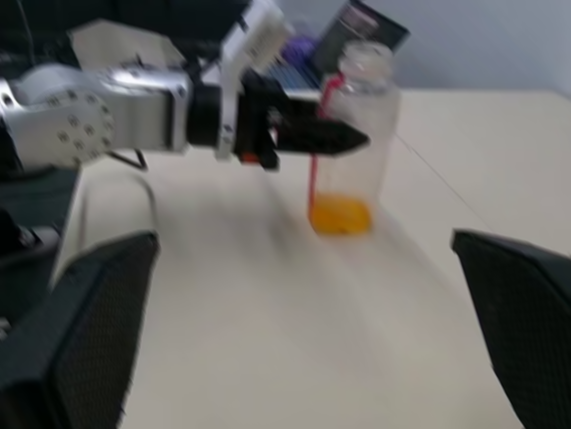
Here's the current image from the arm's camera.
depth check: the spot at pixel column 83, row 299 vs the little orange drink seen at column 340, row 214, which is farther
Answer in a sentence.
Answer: The little orange drink seen at column 340, row 214 is farther.
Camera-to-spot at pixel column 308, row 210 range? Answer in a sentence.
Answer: The spot at pixel column 308, row 210 sits about 41.4 centimetres away.
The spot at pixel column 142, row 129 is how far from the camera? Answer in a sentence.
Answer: The depth is 31.9 centimetres.
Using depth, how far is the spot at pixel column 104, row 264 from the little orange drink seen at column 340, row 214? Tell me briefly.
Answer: About 33.1 centimetres, straight-line.
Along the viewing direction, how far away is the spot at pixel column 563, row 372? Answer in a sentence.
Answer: It's about 7.0 centimetres away.
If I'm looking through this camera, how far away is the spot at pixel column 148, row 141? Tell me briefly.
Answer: 32.8 centimetres.
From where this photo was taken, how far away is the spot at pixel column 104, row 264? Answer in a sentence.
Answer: The camera is 7.4 centimetres from the spot at pixel column 104, row 264.
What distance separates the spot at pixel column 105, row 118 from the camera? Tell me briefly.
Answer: Approximately 29.2 centimetres.
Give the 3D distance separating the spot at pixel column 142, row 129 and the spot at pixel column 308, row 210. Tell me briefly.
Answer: About 16.8 centimetres.
